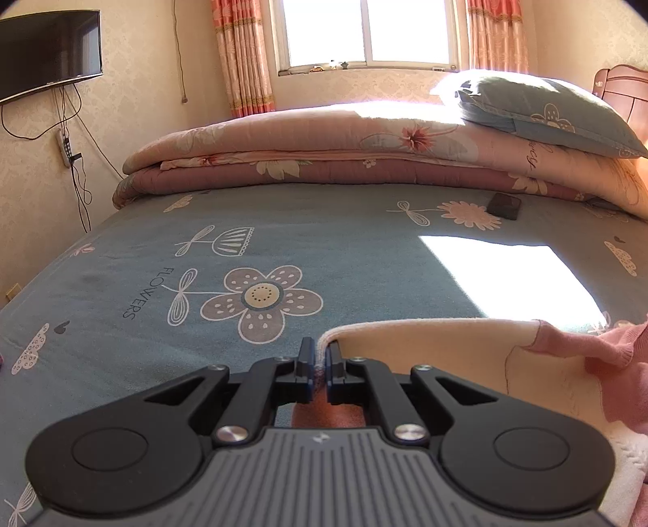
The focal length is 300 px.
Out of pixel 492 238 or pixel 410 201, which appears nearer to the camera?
pixel 492 238

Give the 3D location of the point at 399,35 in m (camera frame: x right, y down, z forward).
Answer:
(0.598, -1.827, 1.724)

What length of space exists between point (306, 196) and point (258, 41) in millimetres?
1873

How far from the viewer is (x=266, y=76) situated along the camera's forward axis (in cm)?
192.0

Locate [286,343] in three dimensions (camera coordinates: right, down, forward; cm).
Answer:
(-4.1, 8.3, 35.3)

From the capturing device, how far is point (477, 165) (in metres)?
0.69

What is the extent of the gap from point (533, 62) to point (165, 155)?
2.50 metres

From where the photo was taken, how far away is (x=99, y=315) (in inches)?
16.38

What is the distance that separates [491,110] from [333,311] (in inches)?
24.44

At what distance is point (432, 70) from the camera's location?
1764 millimetres

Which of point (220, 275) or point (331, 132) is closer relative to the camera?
point (220, 275)

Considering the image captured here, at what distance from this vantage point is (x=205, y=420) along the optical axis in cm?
6.8

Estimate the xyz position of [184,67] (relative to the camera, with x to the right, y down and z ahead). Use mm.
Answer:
(-1051, -1573, 1740)

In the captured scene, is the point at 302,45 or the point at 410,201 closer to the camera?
the point at 410,201

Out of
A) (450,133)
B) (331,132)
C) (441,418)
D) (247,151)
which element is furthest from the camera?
(247,151)

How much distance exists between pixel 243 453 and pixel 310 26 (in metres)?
2.66

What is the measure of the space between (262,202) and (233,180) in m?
0.18

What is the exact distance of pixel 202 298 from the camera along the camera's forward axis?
0.44 metres

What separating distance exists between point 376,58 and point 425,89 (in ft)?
1.50

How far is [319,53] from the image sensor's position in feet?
6.36

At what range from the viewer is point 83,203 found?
45.78 inches

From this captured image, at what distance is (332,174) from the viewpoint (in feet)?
2.60

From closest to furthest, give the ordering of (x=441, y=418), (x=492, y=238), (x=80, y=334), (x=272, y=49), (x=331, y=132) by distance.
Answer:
(x=441, y=418), (x=80, y=334), (x=492, y=238), (x=331, y=132), (x=272, y=49)
